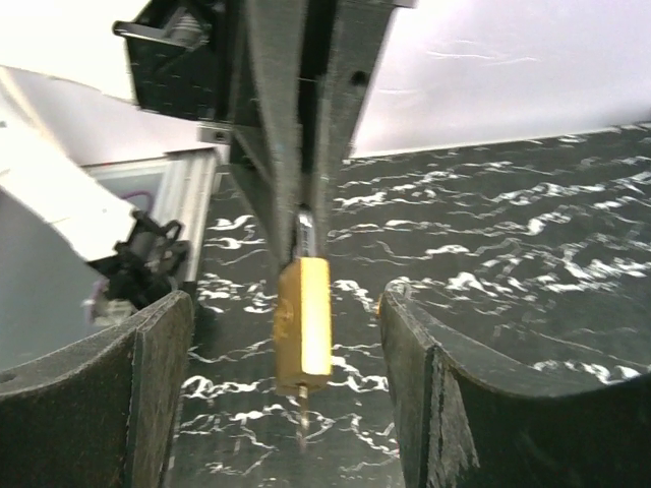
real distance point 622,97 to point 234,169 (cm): 76
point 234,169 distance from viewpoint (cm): 21
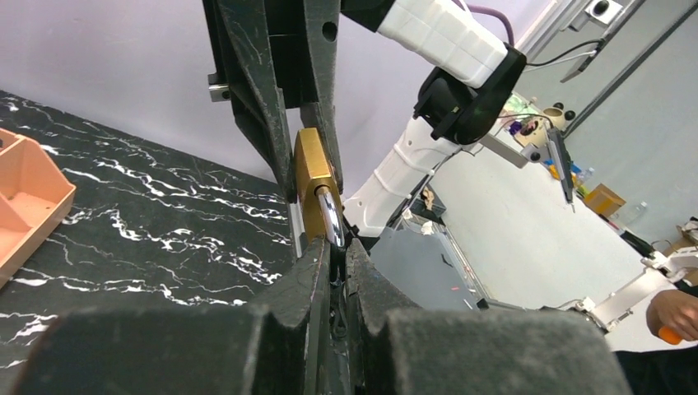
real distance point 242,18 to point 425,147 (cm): 35
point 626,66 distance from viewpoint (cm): 242
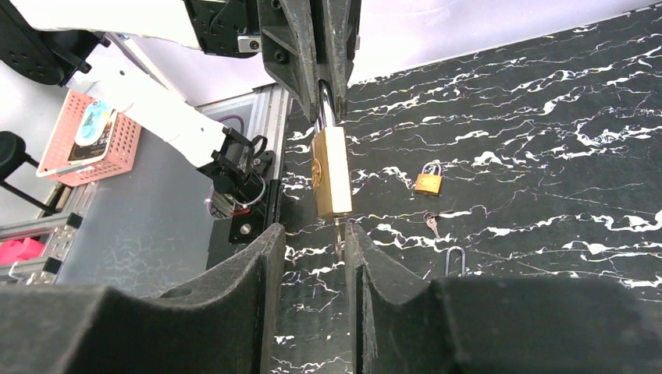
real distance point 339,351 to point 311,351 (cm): 4
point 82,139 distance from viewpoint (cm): 85
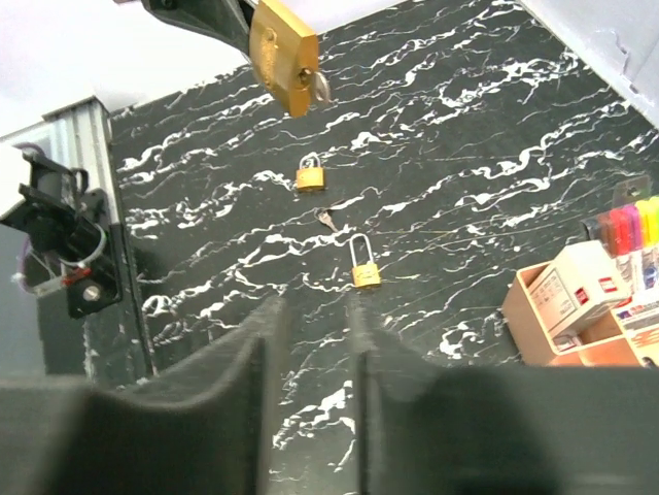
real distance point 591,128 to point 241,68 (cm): 55
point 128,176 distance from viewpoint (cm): 68
